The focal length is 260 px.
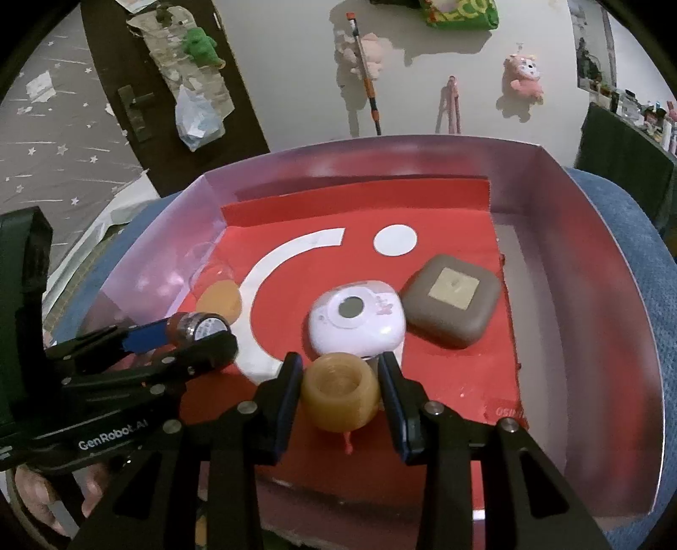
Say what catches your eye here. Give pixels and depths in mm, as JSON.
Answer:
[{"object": "ribbed amber cup", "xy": [340, 397], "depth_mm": 97}, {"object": "brown rounded-square case", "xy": [450, 300], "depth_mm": 123}, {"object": "rounded white-pink camera-like toy", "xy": [357, 323], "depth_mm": 126}]

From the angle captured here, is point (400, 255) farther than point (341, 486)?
Yes

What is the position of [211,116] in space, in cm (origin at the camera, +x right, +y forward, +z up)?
(-51.3, 76.5, 71.4)

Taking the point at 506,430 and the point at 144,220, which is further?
the point at 144,220

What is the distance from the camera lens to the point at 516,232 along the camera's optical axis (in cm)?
16.5

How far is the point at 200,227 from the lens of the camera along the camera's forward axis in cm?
23.6

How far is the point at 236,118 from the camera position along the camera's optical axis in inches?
40.75

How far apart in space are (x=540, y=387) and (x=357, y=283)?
0.12 meters

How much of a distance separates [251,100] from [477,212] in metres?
1.51

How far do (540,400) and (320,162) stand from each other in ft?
0.74

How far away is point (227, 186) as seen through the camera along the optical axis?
0.23 metres

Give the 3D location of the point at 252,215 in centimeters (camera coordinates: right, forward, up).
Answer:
(-8.6, 24.0, 7.8)

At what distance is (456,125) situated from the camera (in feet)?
3.15

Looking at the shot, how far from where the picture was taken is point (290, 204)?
0.22 metres

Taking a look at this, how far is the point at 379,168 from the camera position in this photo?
0.608 feet

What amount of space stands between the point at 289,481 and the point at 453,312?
0.12m

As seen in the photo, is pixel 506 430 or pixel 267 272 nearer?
pixel 506 430

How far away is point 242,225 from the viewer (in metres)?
0.25
